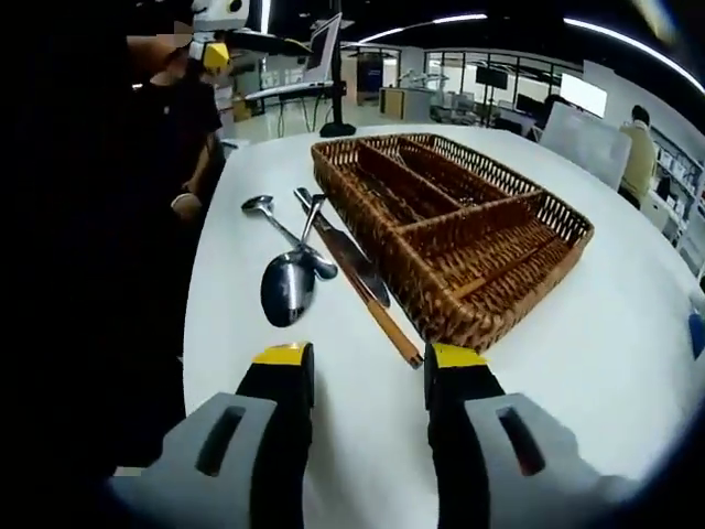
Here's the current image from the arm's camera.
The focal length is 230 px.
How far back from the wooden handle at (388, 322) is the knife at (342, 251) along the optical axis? 0.059 m
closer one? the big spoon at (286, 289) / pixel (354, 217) the big spoon at (286, 289)
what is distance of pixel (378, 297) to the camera 0.182 m
